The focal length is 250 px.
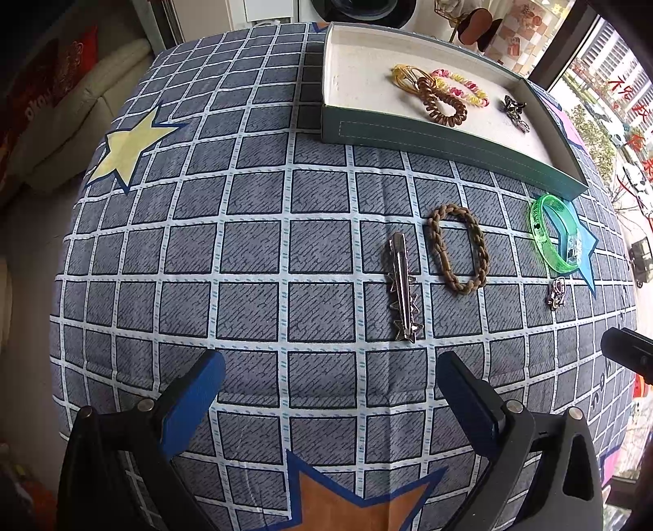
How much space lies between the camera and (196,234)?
14.9cm

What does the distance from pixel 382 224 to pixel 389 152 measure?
0.211 ft

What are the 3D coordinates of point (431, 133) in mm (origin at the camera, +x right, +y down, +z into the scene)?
(73, -104, 147)

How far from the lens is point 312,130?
0.17 meters

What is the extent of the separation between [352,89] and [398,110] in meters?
0.05

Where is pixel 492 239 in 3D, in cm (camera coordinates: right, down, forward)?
(12.3, -3.0, 15.9)

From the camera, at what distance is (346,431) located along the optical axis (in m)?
0.12

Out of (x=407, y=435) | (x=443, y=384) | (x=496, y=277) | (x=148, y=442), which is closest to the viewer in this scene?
(x=148, y=442)

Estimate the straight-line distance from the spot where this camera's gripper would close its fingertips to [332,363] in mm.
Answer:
12

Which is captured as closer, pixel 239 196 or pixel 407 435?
pixel 407 435

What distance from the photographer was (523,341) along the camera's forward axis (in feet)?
0.46

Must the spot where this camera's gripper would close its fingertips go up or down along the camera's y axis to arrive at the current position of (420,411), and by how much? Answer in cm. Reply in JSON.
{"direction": "down", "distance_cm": 4.4}

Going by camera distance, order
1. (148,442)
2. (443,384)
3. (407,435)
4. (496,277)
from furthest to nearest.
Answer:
(496,277) → (407,435) → (443,384) → (148,442)

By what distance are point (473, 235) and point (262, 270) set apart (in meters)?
0.14

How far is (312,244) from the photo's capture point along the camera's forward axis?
0.494 feet

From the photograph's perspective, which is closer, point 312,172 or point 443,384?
point 443,384

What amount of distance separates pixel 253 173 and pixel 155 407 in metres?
0.15

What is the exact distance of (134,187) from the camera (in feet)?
0.51

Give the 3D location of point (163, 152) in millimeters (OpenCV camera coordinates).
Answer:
(-146, -111, 166)

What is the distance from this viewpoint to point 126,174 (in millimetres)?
160

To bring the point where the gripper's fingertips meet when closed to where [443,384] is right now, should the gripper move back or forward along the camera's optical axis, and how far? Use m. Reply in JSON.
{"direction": "back", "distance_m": 0.033}

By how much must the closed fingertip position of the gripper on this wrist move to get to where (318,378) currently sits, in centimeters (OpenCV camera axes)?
(-0.6, 2.0, 0.1)

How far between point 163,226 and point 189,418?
0.14m

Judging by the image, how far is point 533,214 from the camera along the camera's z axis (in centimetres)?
16.9

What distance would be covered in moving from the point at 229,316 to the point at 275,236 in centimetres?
5.5

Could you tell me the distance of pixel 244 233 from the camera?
0.493 feet
